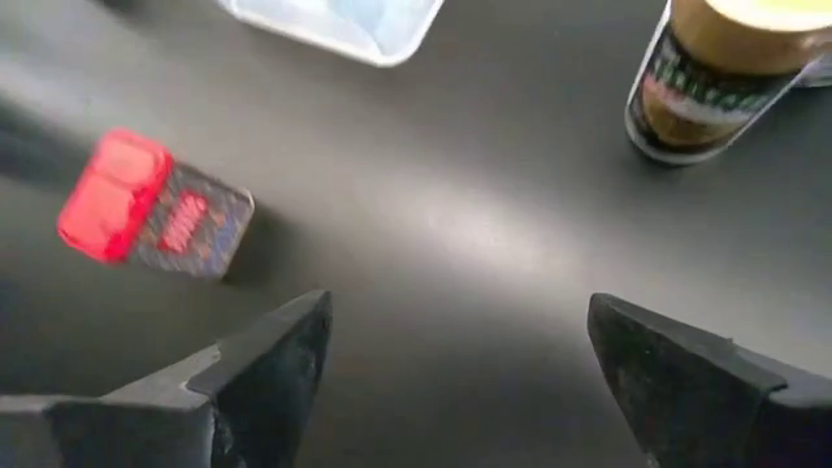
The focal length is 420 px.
Taken left-right from the claw, the box seen at (150, 207) is located 6.0 in left.
In the pointing direction, the distance still to close between the jaws and the box seen at (150, 207) is 4.5 in.
